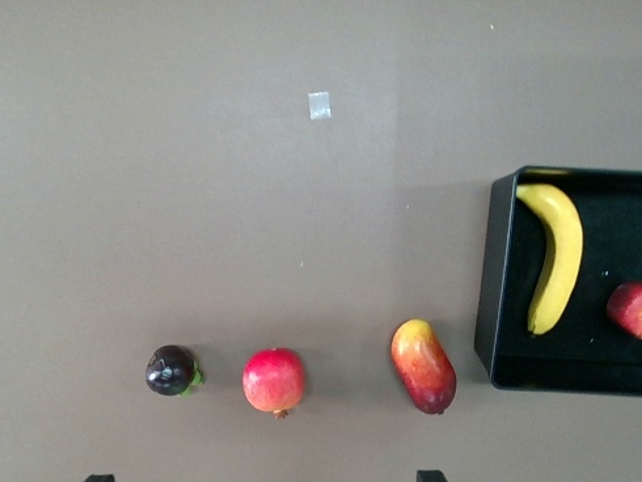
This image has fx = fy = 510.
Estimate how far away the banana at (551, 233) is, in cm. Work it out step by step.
Actual size ≈ 16.0 cm
Endpoints: (547, 185), (559, 319)
Apparent size = √((559 - 547)² + (319 - 185)²) = 135 px
Distance = focal length · actual size / apparent size = 510 · 16.0 / 135 = 60.4 cm
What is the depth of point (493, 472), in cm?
67.8
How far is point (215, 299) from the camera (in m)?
0.650
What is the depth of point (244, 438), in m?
0.684
